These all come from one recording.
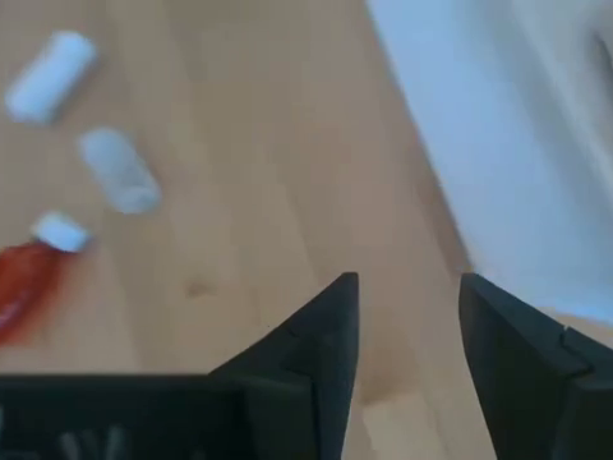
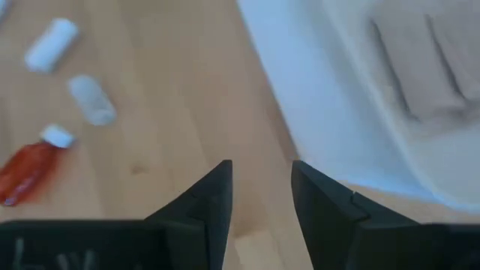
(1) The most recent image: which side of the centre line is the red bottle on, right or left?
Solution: left
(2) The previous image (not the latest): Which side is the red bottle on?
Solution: left
